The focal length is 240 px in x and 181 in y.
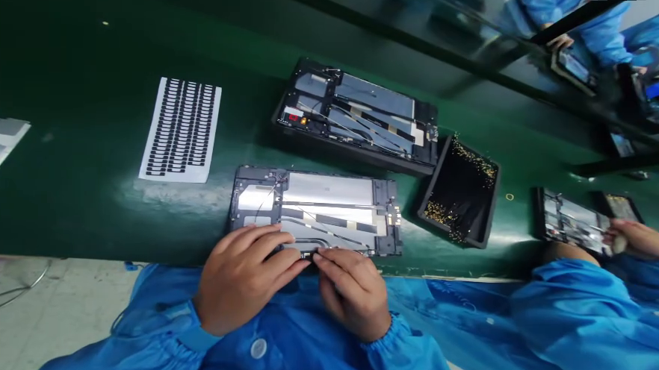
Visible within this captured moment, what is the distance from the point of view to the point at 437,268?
1.354ft

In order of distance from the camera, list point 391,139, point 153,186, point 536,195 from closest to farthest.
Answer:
point 153,186 → point 391,139 → point 536,195

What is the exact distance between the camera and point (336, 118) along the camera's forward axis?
1.000 feet

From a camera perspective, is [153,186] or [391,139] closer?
[153,186]

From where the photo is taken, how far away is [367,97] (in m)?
0.338

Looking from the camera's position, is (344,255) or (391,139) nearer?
(344,255)

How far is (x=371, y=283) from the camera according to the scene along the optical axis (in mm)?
274

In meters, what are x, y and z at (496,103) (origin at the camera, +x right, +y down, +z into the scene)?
(0.508, -0.335, 0.741)

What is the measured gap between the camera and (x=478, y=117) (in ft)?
2.261

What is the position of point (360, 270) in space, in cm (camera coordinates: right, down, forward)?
(3.3, 12.7, 27.5)

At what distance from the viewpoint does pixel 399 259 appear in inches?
14.99

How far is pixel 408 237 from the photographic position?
15.94 inches

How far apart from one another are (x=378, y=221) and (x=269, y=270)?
0.185 metres

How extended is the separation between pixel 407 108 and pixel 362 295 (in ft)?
1.134

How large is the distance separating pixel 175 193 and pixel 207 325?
184 mm

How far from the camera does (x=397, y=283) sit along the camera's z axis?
658mm

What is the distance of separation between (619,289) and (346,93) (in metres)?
0.544

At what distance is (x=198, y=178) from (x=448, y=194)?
415 millimetres

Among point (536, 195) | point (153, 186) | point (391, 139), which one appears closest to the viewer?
point (153, 186)

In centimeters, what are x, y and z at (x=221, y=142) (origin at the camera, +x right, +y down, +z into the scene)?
(-15.2, -8.1, 31.4)

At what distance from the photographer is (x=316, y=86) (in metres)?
0.306

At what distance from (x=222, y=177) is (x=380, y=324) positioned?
303 mm
